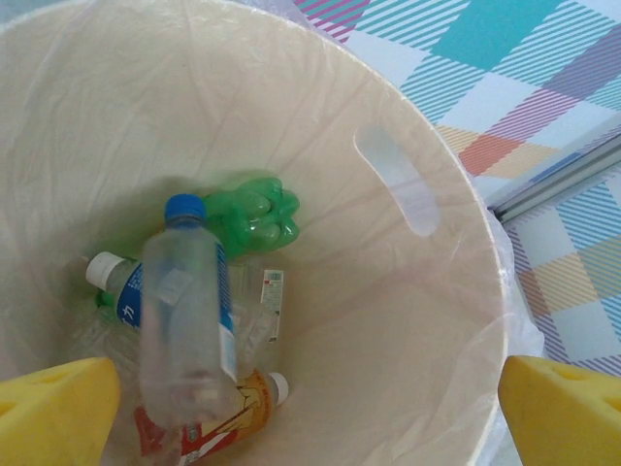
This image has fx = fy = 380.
With respect to the fingertips, the blue cap near (184, 207) shows up on the left side of the frame.
From the jaws, the green bottle near (254, 216) is off to the left as seen in the photo.
